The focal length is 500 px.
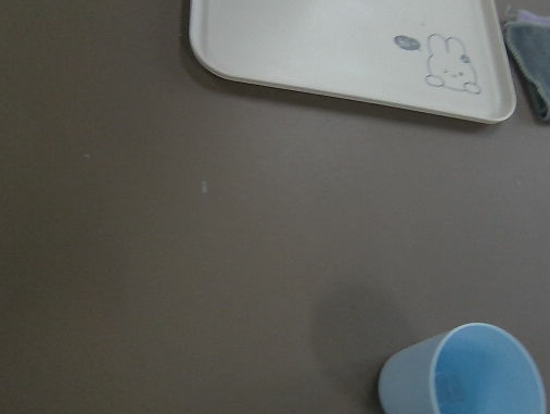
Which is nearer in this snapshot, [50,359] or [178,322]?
[50,359]

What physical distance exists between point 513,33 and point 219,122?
1.083 ft

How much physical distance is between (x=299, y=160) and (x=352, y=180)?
4.6 centimetres

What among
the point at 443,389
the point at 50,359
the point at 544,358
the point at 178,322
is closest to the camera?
the point at 50,359

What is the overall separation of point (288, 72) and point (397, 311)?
8.29 inches

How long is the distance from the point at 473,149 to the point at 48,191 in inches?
13.79

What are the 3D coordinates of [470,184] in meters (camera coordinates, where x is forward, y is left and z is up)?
(0.437, -0.171, 0.020)

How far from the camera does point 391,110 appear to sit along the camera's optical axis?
43.9cm

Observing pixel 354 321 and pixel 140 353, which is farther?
pixel 354 321

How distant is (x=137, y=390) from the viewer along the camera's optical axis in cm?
30.9

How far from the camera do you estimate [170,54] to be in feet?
1.294

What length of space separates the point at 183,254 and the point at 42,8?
0.701 feet

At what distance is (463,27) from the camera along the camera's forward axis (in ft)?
1.636

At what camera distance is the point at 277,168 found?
387 millimetres

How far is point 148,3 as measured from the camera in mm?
404

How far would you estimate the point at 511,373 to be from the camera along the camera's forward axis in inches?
12.07

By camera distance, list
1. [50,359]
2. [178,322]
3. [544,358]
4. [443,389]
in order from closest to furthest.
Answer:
[50,359] → [178,322] → [443,389] → [544,358]

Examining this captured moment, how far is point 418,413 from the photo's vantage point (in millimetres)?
289

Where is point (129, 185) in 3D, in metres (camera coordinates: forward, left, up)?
(0.350, 0.100, 0.015)

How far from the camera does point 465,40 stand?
49.3 cm

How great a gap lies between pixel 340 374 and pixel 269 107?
0.209 meters

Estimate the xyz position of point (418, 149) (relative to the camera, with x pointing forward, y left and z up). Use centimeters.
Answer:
(43.3, -12.4, 5.0)
